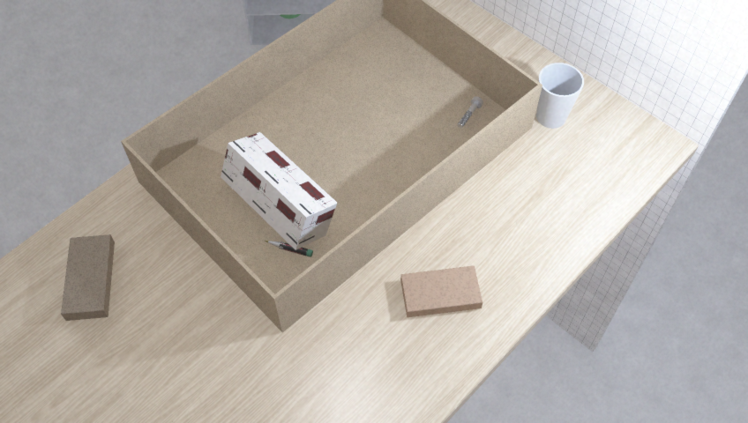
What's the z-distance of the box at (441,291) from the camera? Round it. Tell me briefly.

1.3 m.

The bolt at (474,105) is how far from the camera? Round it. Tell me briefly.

Roughly 1.5 m from the viewpoint.

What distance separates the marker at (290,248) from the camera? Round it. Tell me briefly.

Depth: 1.4 m.

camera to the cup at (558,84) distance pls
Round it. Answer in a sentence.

Its depth is about 1.5 m.

